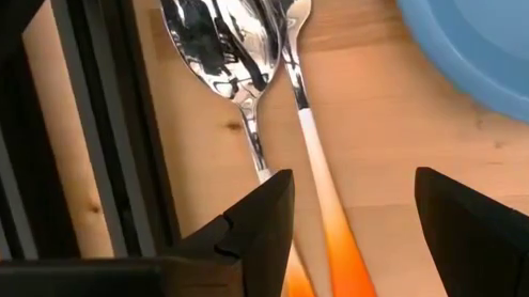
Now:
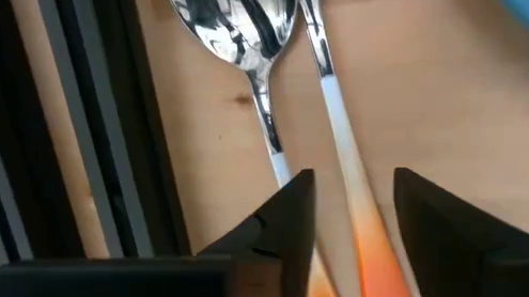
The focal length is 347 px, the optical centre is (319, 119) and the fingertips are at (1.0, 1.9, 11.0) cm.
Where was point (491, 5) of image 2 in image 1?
[423, 56]
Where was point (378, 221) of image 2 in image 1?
[345, 223]
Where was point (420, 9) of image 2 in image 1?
[372, 57]
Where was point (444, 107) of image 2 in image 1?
[392, 132]
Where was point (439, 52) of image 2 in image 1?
[388, 91]
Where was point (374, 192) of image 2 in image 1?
[340, 199]
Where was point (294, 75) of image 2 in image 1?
[276, 108]
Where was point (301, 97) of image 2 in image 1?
[282, 126]
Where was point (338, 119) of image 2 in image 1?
[312, 142]
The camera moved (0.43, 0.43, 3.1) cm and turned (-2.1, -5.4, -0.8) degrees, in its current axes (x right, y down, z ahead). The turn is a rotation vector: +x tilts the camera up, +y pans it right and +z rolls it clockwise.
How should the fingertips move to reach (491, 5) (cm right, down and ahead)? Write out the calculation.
Same point in image 1: (423, 56)
Lens distortion: small
Corrected for the turn = (423, 56) rotated by (2.1, 5.4, 0.8) degrees = (462, 42)
Disparity in y = 42 - 5 = 37 px
Pixels from centre = 42 - 119 = -77 px
Depth = (focal length * move down - pixels from centre * move ahead) / disparity = (347 * 0.43 - (-77) * 3.1) / 37 = (149.21 - (-238.7)) / 37 = 387.91 / 37 = 10.5 cm
Right of the camera = (x - centre x) * depth / focal length = (491 - 319) * 10.5 / 347 = 5.2 cm
Down from the camera = (y - centre y) * depth / focal length = (5 - 119) * 10.5 / 347 = -3.4 cm
From the fingertips = (right, down, depth) - fingertips = (5.2, -3.4, 10.5) - (1.0, 1.9, 11.0) = (4.2, -5.3, -0.5) cm
Between the fingers? no
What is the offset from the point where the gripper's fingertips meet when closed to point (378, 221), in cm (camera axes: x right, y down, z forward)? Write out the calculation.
Same point in image 1: (345, 223)
Lens distortion: small
Corrected for the turn = (345, 223) rotated by (2.1, 5.4, 0.8) degrees = (376, 211)
Disparity in y = 211 - 221 = -10 px
Pixels from centre = 211 - 119 = 92 px
Depth = (focal length * move down - pixels from centre * move ahead) / disparity = (347 * 0.43 - 92 * 3.1) / (-10) = (149.21 - 285.2) / (-10) = -135.99 / (-10) = 13.6 cm
Right of the camera = (x - centre x) * depth / focal length = (378 - 319) * 13.6 / 347 = 2.3 cm
Down from the camera = (y - centre y) * depth / focal length = (221 - 119) * 13.6 / 347 = 4.0 cm
From the fingertips = (right, down, depth) - fingertips = (2.3, 4.0, 13.6) - (1.0, 1.9, 11.0) = (1.3, 2.1, 2.6) cm
Between the fingers? no
